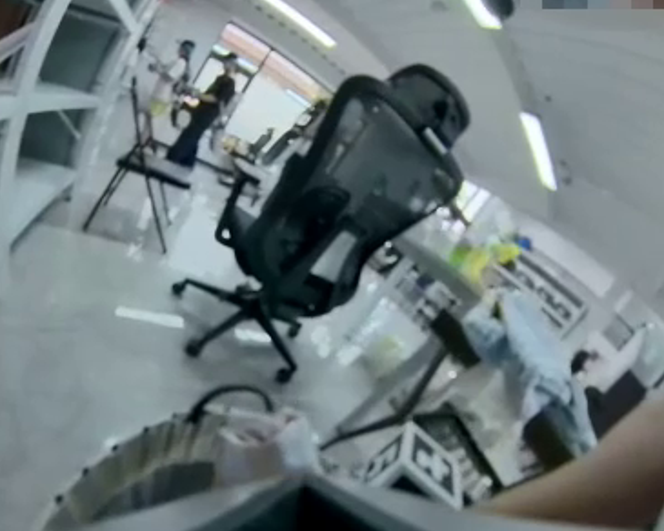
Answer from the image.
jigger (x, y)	jigger not visible
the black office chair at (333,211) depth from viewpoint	0.868 m
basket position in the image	(119,479)
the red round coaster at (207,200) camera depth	no red round coaster in this image
